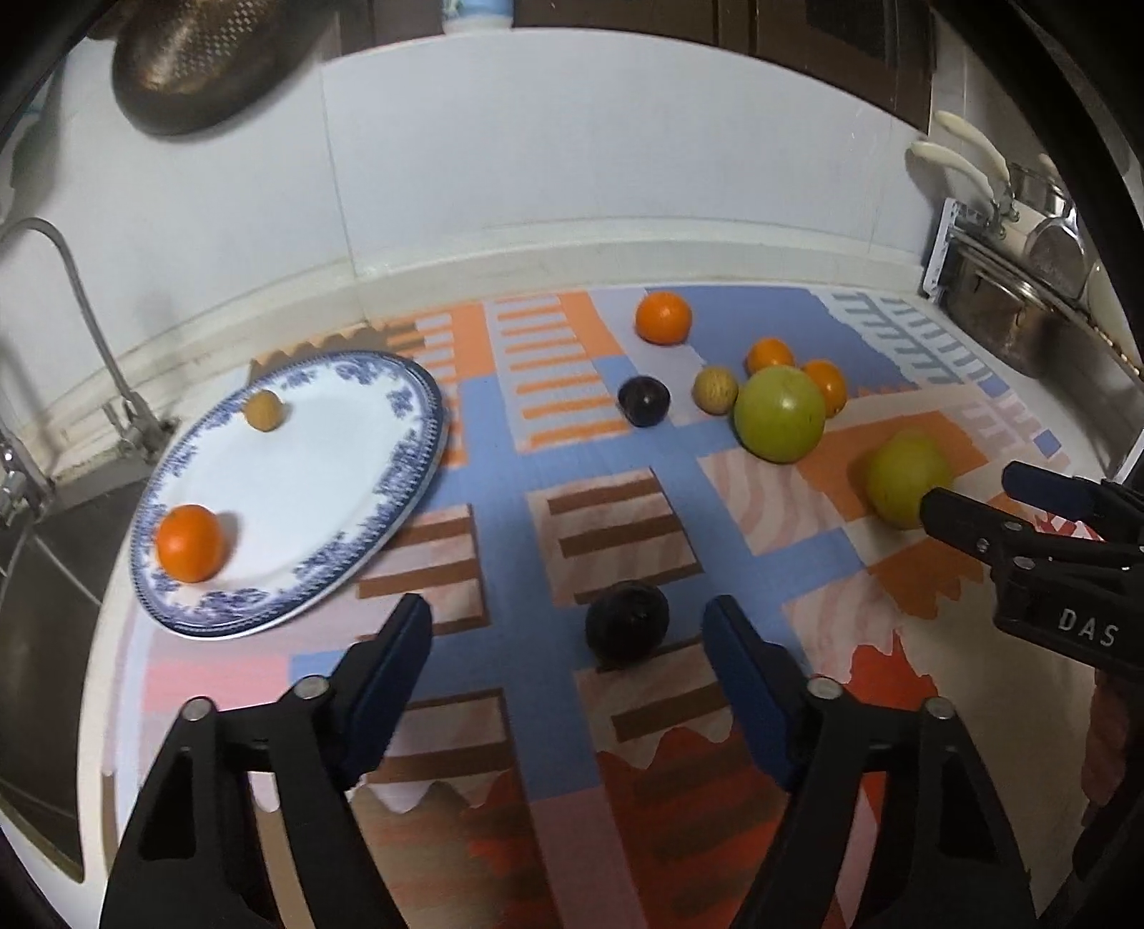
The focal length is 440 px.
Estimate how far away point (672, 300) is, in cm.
27.4
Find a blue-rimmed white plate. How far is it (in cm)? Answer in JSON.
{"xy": [335, 492], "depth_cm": 19.9}
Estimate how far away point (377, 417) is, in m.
0.236
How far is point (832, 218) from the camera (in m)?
0.367
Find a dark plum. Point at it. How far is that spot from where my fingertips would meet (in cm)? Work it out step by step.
Where the fingertips would meet: at (566, 599), depth ≈ 13.1 cm
Dark plum: at (628, 618), depth ≈ 13.4 cm
Forward = object depth - fingertip depth = 13.4 - 13.1 = 0.3 cm
Right of the fingertips ≈ 2.0 cm
Down from the fingertips ≈ 0.7 cm
Total distance = √(forward² + right² + down²) = √(0.3² + 2.0² + 0.7²) = 2.1 cm
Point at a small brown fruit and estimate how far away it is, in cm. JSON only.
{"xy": [262, 409], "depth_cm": 22.6}
